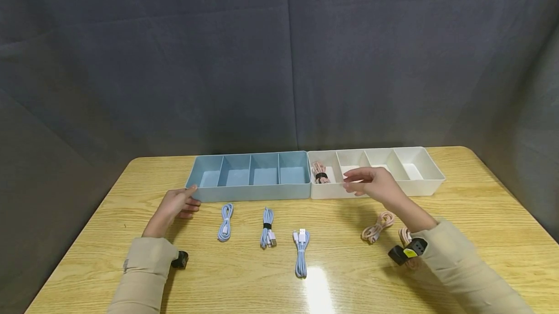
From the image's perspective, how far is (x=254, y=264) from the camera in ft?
1.46

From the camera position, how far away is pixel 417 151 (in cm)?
57.6

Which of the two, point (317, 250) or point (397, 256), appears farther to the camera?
point (317, 250)

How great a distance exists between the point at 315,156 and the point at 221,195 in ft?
0.86

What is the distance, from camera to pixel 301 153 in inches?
24.01

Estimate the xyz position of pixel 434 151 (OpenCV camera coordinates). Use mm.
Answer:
(429, -18, 638)

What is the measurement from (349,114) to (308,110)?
0.340 feet

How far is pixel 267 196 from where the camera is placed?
54.6cm

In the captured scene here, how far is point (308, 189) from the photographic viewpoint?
536 mm

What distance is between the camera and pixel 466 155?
0.62 m

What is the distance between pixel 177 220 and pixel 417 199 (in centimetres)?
55.8

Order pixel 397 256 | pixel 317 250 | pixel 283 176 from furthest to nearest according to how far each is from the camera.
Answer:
pixel 283 176, pixel 317 250, pixel 397 256

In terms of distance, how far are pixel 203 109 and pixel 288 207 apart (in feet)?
1.11

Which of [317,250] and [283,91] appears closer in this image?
[317,250]

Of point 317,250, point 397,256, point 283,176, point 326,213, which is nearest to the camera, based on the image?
point 397,256

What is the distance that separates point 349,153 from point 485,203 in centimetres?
31.4

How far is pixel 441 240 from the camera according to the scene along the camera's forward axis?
32.5 centimetres

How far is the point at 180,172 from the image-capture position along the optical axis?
639 millimetres

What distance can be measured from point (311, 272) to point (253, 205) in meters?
0.20

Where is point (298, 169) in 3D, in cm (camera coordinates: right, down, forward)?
(5.1, 3.8, 61.7)

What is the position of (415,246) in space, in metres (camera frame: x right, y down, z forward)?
(0.204, 0.148, 0.347)

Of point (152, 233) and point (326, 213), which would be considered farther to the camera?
point (326, 213)

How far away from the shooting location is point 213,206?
0.55 m
